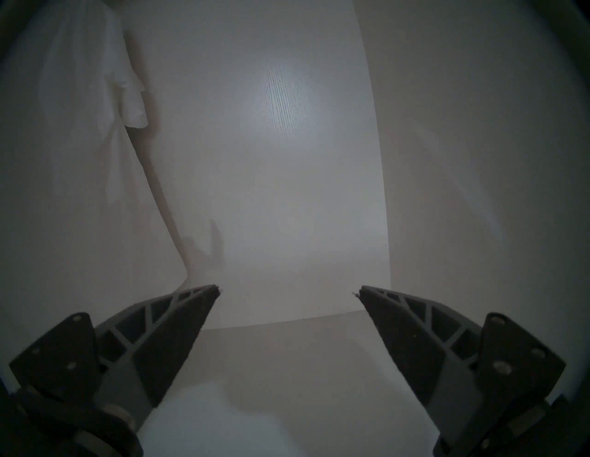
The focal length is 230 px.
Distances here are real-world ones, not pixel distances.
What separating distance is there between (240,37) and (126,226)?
0.440 metres

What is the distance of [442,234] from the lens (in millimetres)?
309

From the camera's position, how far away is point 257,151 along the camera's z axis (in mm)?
470

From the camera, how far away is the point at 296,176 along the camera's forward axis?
0.483 meters

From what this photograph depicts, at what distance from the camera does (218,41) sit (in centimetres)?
41.3

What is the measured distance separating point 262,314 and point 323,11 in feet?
2.348

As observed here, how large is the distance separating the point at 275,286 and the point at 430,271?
1.119ft

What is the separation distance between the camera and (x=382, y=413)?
295 millimetres

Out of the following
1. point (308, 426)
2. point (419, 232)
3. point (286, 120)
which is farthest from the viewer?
point (286, 120)

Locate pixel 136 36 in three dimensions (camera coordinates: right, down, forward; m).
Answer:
(-0.358, -0.441, 0.401)

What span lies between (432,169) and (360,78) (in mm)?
266

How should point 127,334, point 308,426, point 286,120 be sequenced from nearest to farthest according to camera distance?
point 127,334
point 308,426
point 286,120

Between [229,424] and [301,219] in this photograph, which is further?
[301,219]

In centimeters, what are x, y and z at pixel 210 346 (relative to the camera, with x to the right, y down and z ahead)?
(-19.7, 29.2, 51.8)

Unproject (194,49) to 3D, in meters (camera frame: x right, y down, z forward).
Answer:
(-0.205, -0.378, 0.416)

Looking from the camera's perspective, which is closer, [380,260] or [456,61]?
[456,61]

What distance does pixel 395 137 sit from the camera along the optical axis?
39.2cm

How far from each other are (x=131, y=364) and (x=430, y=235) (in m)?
0.390

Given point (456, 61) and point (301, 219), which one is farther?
point (301, 219)

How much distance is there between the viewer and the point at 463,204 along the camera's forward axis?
0.251 meters

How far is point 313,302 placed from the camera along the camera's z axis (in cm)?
55.7

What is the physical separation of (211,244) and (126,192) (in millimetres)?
210

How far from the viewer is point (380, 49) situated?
0.356 metres
